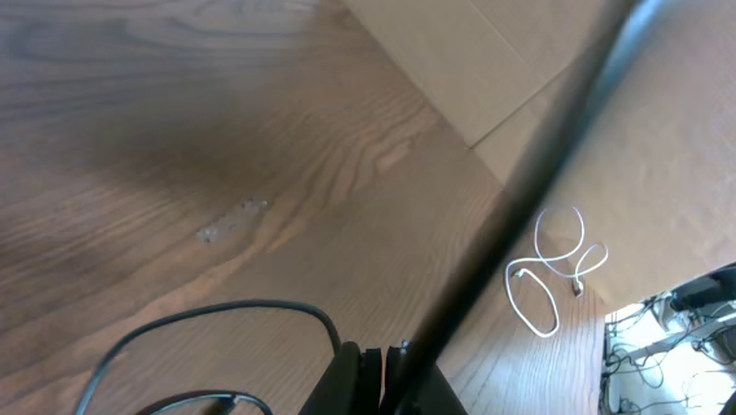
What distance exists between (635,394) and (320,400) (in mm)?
2862

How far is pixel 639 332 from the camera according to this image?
8.430ft

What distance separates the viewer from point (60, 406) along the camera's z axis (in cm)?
24.9

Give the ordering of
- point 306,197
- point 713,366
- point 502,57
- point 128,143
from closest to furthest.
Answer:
point 128,143
point 306,197
point 502,57
point 713,366

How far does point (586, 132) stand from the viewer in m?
0.676

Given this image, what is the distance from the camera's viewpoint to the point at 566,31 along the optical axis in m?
0.632

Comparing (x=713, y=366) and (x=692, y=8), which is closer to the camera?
(x=692, y=8)

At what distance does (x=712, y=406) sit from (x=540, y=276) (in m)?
2.512

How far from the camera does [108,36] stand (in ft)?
1.387

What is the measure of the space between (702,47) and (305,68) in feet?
1.796

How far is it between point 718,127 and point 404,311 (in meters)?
0.533

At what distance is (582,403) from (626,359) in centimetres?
226.5

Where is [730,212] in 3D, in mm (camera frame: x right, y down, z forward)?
(555, 7, 618)

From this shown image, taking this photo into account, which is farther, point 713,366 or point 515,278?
point 713,366

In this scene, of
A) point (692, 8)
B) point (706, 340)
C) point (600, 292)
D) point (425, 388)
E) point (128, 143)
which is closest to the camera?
point (425, 388)

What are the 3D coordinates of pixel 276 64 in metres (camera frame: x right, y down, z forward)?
(-0.120, -0.189, 0.564)

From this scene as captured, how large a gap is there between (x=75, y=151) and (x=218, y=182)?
0.112m

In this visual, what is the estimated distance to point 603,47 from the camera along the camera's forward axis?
0.616 m

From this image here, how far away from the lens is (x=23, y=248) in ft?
0.928

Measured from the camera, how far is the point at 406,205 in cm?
56.4

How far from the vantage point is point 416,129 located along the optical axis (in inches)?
27.53

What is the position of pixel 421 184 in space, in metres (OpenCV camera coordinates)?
(0.079, -0.033, 0.617)
